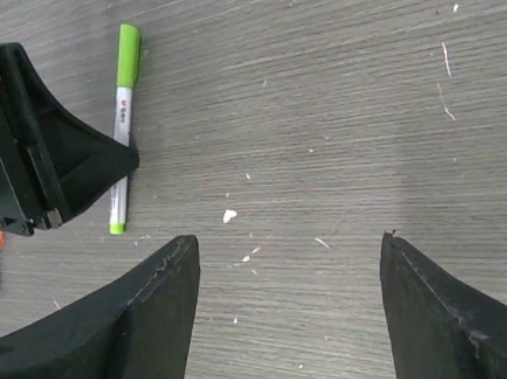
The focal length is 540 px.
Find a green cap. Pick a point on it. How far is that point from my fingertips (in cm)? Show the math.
Where the fingertips would meet: at (284, 244), depth ~ 14.9 cm
Green cap: at (130, 37), depth ~ 35.8 cm
Forward = object depth - fingertip depth = 35.8 - 14.9 = 20.9 cm
Right of the fingertips ~ -10.6 cm
Down from the fingertips ~ -11.3 cm
Straight-line distance = sqrt(forward**2 + right**2 + down**2) = sqrt(20.9**2 + (-10.6)**2 + (-11.3)**2) = 26.0 cm
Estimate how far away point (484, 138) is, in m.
0.25
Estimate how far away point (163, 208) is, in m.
0.35
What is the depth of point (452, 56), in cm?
25.7
